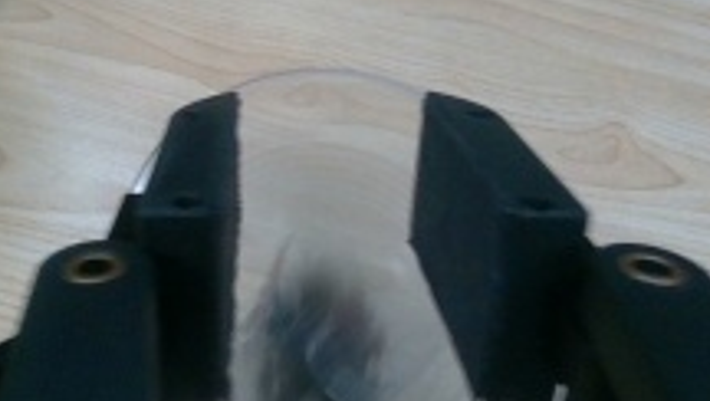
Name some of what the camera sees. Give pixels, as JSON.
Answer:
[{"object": "clear plastic cup", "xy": [327, 225]}]

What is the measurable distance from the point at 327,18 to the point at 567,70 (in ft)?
0.29

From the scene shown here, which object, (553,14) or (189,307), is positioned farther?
(553,14)

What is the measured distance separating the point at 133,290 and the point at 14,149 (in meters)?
0.19

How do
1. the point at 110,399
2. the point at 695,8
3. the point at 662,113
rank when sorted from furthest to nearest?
the point at 695,8 > the point at 662,113 > the point at 110,399

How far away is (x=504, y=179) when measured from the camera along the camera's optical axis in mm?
87

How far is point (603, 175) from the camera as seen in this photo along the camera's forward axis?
9.60 inches

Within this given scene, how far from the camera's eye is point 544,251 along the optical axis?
0.08 m

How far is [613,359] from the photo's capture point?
0.236ft

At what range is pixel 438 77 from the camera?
258mm

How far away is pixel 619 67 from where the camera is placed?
0.870 feet

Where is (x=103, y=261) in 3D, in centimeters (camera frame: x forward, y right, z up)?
(7.2, -2.6, -0.6)

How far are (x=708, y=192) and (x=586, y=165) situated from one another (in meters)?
0.04

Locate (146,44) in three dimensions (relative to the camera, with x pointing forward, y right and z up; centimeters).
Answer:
(25.6, -7.8, 5.8)

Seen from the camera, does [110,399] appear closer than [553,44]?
Yes

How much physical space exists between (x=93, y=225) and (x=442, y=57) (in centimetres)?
13.5

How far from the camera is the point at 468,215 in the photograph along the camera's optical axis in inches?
3.64

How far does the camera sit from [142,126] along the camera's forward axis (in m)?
0.24
